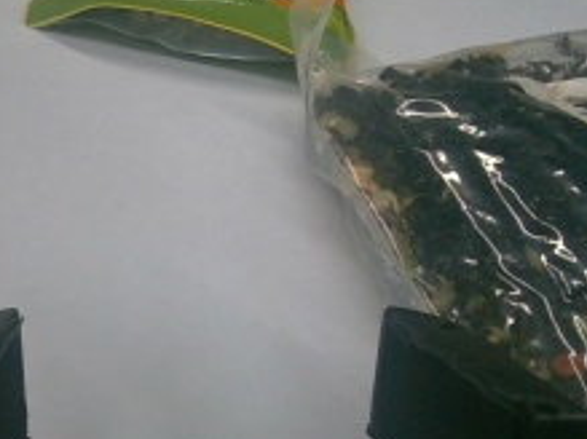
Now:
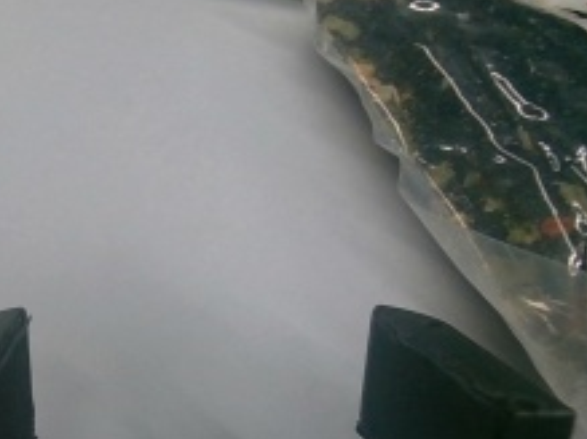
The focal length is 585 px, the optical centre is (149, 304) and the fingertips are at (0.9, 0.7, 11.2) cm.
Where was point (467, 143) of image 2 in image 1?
[470, 261]
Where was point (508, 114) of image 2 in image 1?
[513, 231]
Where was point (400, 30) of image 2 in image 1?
[400, 132]
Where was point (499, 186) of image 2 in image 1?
[505, 314]
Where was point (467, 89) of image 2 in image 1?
[469, 201]
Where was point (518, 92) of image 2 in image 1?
[526, 205]
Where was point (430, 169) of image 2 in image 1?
[428, 290]
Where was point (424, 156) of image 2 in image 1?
[423, 275]
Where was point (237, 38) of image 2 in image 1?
[236, 129]
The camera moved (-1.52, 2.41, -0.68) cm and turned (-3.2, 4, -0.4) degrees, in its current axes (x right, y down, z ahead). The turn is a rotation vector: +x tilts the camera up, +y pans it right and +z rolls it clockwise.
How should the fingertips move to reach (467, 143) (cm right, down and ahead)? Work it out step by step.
In image 1: (470, 261)
Lens distortion: small
Without the rotation = (470, 261) rotated by (3.2, -4, 0.4) degrees = (421, 232)
Disparity in y = 232 − 143 = 89 px
Pixels from centre = 232 − 304 = -72 px
Depth = (focal length × move down − pixels from centre × move ahead) ÷ disparity = (585 × 2.41 − (-72) × (-0.68)) ÷ 89 = (1409.85 − 48.96) ÷ 89 = 1360.89 ÷ 89 = 15.3 cm
Right of the camera = (x − centre x) × depth ÷ focal length = (467 − 149) × 15.3 ÷ 585 = 8.3 cm
Down from the camera = (y − centre y) × depth ÷ focal length = (143 − 304) × 15.3 ÷ 585 = -4.2 cm
Offset = (right, down, depth) − fingertips = (8.3, -4.2, 15.3) − (0.9, 0.7, 11.2) = (7.4, -4.9, 4.1) cm
Would the fingertips close on that exact spot? no
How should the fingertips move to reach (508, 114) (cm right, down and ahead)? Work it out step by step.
In image 1: (513, 231)
Lens distortion: small
Without the rotation = (513, 231) rotated by (3.2, -4, 0.4) degrees = (462, 203)
Disparity in y = 203 − 114 = 89 px
Pixels from centre = 203 − 304 = -101 px
Depth = (focal length × move down − pixels from centre × move ahead) ÷ disparity = (585 × 2.41 − (-101) × (-0.68)) ÷ 89 = (1409.85 − 68.68) ÷ 89 = 1341.17 ÷ 89 = 15.1 cm
Right of the camera ≈ 9.4 cm
Down from the camera ≈ -5.0 cm
Offset = (right, down, depth) − fingertips = (9.4, -5.0, 15.1) − (0.9, 0.7, 11.2) = (8.5, -5.7, 3.9) cm
Would the fingertips close on that exact spot? no
